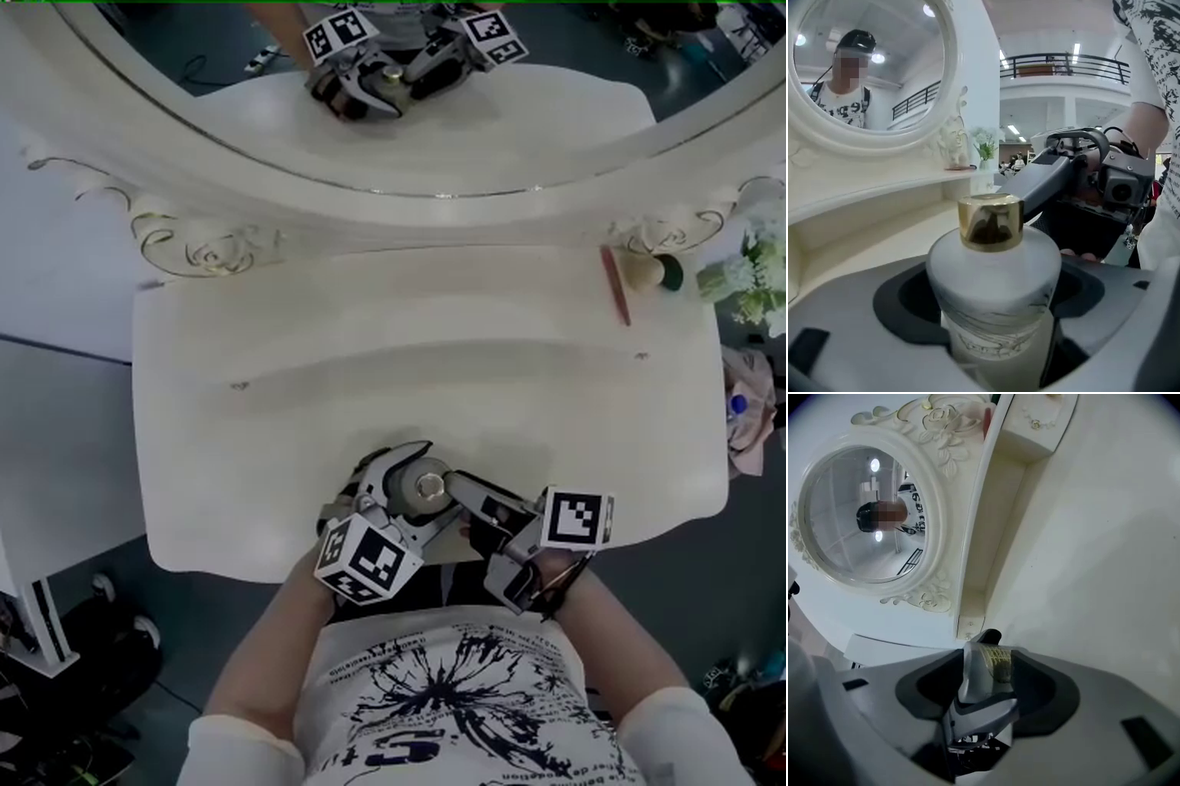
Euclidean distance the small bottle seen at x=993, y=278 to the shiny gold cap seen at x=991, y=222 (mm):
33
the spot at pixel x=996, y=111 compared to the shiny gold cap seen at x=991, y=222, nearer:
shiny gold cap seen at x=991, y=222
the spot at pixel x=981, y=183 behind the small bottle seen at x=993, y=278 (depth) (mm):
318
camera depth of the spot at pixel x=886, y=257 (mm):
141
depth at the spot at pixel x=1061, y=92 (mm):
1827
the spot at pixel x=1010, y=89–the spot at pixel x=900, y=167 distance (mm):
3287
